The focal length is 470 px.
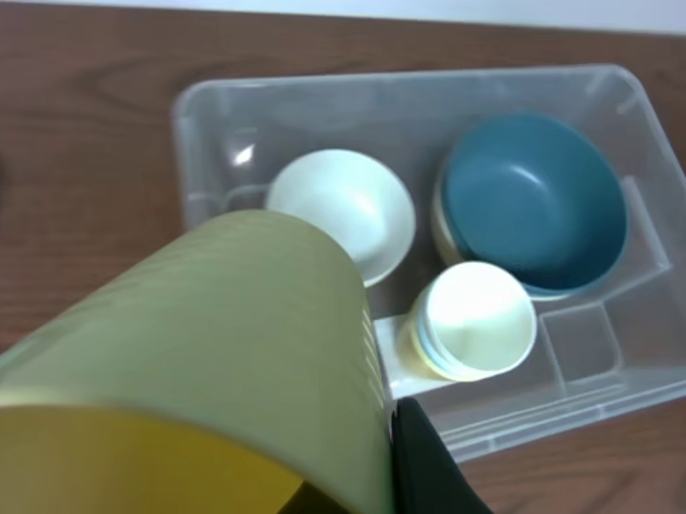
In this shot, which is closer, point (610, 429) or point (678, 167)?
point (678, 167)

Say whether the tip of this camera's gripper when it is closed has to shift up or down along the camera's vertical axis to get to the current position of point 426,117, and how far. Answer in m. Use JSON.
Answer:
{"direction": "up", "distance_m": 0.153}

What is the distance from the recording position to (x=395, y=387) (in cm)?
40.2

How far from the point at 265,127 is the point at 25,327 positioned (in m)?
0.247

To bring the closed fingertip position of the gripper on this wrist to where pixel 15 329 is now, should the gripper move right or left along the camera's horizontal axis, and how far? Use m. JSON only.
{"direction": "left", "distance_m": 0.263}

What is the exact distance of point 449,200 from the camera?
37.0cm

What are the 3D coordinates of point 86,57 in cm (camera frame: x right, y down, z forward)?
(-25.2, -19.7, 47.2)

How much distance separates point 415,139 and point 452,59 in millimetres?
189

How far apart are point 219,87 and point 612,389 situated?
436mm

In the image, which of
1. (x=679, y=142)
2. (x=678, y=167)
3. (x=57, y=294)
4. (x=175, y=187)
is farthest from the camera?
(x=679, y=142)

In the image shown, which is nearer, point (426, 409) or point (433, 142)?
point (426, 409)

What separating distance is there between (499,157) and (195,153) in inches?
11.04

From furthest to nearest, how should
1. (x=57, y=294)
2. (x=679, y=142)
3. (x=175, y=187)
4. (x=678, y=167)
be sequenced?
1. (x=679, y=142)
2. (x=175, y=187)
3. (x=57, y=294)
4. (x=678, y=167)

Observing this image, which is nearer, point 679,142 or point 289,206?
point 289,206

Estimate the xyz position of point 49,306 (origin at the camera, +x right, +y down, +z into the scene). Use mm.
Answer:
(-237, 40, 389)

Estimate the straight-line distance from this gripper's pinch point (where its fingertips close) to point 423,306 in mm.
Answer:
219

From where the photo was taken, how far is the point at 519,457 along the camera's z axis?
1.310 feet

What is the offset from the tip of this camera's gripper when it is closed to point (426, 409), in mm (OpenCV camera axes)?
(68, 99, 306)

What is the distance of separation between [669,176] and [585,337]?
6.81 inches

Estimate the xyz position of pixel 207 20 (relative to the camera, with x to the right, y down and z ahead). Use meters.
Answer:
(-0.145, -0.255, 0.509)

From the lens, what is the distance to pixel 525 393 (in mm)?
418

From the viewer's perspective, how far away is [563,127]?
15.75 inches

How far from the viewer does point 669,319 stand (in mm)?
383

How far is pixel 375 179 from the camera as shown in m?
0.397

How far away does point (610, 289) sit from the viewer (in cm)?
45.3

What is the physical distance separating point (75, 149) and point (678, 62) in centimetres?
75.6

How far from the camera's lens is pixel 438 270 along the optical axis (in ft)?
1.460
